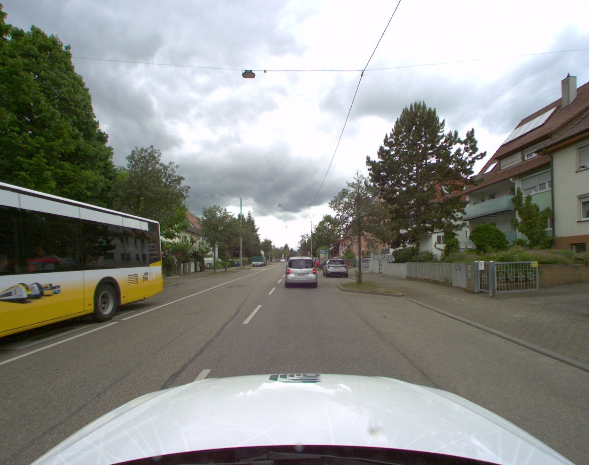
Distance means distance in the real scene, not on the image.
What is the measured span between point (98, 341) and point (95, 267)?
2963 millimetres

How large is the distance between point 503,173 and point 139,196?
89.2 feet

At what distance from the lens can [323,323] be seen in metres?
7.16

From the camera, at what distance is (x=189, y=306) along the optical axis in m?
10.3

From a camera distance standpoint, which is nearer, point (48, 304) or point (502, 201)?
point (48, 304)

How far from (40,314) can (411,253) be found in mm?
18794

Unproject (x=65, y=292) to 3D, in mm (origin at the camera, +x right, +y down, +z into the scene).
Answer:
(-4741, 1231, 6336)

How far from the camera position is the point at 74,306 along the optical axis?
21.5 ft

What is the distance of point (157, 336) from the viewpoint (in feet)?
20.2

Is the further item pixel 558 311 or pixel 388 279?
pixel 388 279

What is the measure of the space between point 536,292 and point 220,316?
36.3 ft

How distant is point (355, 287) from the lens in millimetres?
14398

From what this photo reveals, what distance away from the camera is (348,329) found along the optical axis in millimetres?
6607

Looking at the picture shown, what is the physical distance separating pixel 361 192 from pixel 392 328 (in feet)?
31.2

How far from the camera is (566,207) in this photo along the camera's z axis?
19.4 metres

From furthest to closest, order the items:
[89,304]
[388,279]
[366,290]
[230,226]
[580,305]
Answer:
[230,226] > [388,279] > [366,290] > [580,305] > [89,304]

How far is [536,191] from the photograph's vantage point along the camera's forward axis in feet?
76.1

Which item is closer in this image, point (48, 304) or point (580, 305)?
point (48, 304)

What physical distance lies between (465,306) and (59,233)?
485 inches

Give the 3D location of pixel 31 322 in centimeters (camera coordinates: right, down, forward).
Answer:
(-473, 160, 545)

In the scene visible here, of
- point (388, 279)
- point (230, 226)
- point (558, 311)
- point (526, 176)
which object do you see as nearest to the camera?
point (558, 311)

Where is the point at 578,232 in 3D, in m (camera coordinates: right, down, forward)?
(16.49, 0.02, 18.51)

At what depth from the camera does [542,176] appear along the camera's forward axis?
2266 centimetres
